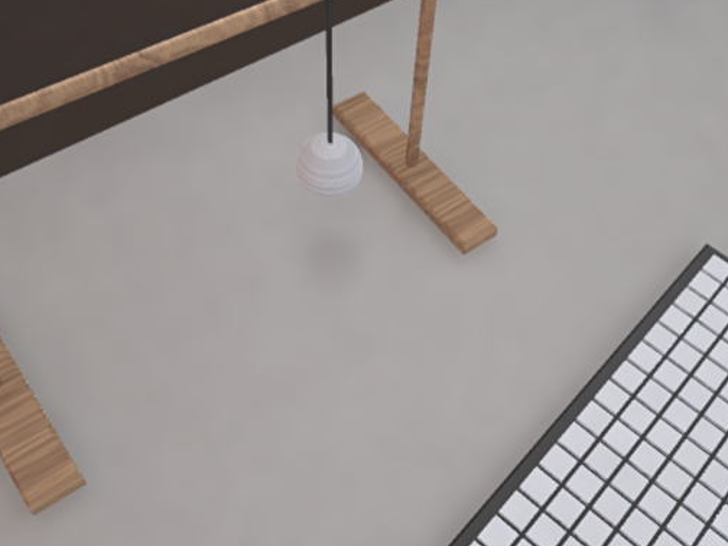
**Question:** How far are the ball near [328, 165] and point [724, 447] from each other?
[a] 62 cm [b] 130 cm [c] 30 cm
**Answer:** c

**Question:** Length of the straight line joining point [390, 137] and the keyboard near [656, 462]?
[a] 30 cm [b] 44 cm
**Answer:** a

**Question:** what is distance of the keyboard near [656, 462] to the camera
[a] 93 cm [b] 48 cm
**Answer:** b

